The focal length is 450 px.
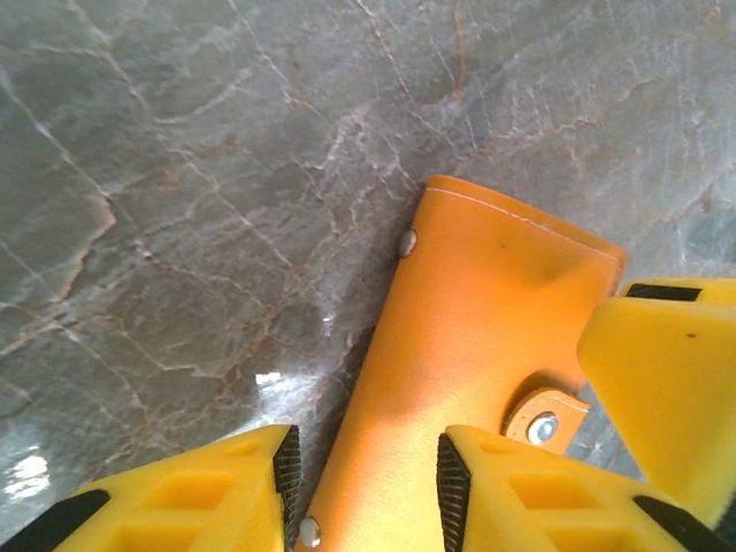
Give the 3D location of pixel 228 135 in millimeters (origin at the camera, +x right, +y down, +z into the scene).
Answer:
(-24, -26, 82)

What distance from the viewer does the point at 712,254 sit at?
0.195m

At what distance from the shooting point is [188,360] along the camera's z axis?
0.090m

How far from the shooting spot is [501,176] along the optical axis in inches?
4.66

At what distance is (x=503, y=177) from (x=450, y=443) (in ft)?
0.228

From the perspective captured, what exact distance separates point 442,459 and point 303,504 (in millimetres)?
44

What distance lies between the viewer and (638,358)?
0.268 feet

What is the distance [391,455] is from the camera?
0.350ft

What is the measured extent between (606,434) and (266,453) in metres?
0.170

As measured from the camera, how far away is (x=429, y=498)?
114mm

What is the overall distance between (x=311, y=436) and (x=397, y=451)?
0.070 feet

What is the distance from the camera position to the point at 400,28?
0.092 m

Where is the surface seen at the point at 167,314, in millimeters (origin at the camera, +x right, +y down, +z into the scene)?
(-37, 7, 85)

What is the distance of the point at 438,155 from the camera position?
0.106m

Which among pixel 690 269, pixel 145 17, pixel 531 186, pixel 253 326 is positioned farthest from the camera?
pixel 690 269

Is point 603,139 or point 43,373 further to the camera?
point 603,139

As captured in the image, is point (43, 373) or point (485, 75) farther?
point (485, 75)
